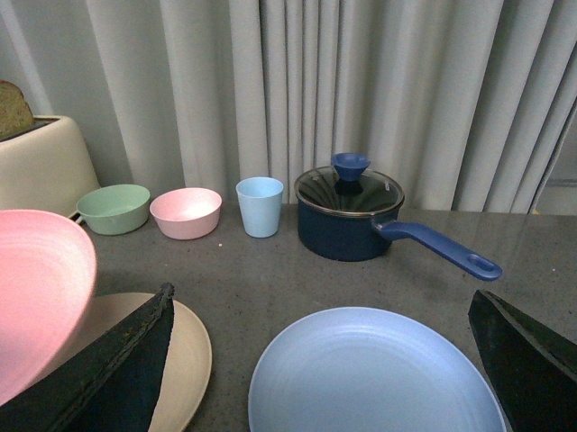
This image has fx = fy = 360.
Question: How far in front of the tool tip does the pink plate located at column 47, row 252 sit along the gripper's axis, ignoring sideways offset, in cm?
Answer: Roughly 21.1 cm.

Question: How much further along its pointing direction must the tool tip go to reach the level of the light blue plate located at column 359, row 369, in cm?
Answer: Roughly 17.2 cm.

Question: how much to nudge the hand left or right for the light blue plate located at column 359, row 369
(Unit: cm)
Answer: 6.6 cm to the right.

Question: Measure the sideways offset of the pink plate located at column 47, row 252 from the jaws. (Unit: cm)
Answer: 24.7 cm to the left.

Question: Would the jaws have to travel up or down in the wrist-cam image to be aimed directly at the light blue plate located at column 359, row 369?
Answer: Down.

